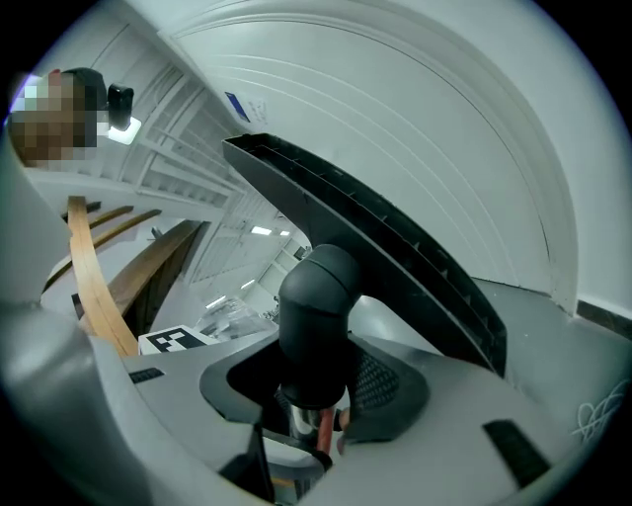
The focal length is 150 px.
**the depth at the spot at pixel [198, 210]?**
It's roughly 176 cm from the lens.

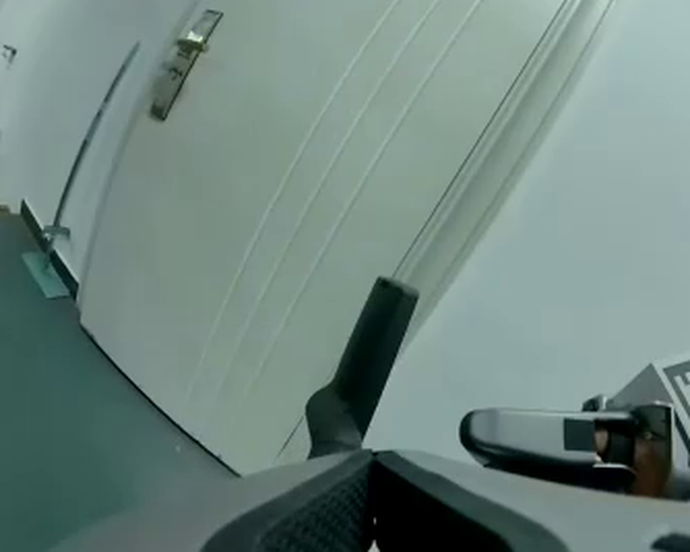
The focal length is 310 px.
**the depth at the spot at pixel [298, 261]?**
It's roughly 69 cm from the lens.

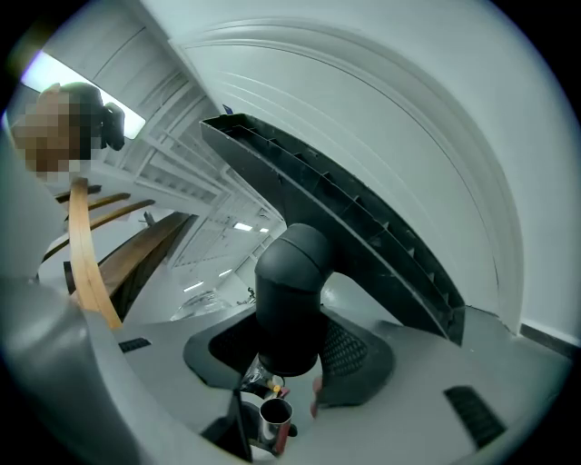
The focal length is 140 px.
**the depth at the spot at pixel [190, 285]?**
It's roughly 387 cm from the lens.

